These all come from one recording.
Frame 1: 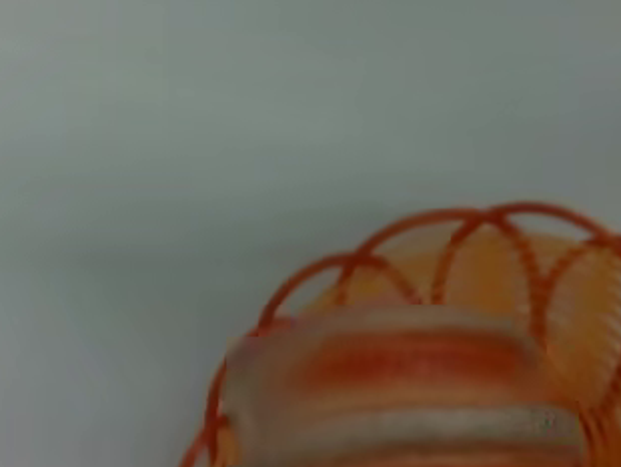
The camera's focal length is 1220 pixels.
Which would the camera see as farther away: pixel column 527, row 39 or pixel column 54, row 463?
Pixel column 527, row 39, it's more distant.
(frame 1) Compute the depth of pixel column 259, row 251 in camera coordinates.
Roughly 39.8 cm.
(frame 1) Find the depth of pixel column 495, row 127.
About 42.3 cm from the camera.
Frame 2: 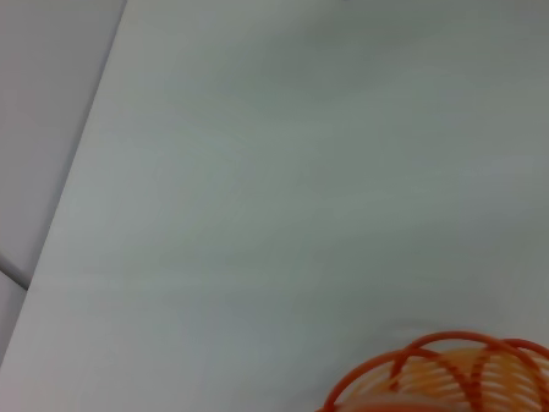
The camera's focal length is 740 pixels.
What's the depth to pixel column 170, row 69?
Close to 51.3 cm.
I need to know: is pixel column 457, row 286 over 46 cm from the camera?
nope
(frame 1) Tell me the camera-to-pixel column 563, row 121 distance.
Somewhere near 42.3 cm.
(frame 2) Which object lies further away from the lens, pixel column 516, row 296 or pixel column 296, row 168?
Pixel column 296, row 168, it's more distant.
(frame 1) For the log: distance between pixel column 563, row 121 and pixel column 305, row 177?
roughly 8.8 cm
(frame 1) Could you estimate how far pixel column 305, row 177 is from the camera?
Close to 41.5 cm.
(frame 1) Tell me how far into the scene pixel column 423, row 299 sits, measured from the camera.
34.8 cm or so.
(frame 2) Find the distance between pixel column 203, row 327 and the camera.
Close to 37.5 cm.
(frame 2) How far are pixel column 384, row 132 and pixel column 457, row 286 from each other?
I get 10.6 cm.
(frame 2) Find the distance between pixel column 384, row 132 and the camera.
Pixel column 384, row 132 sits about 40.7 cm away.
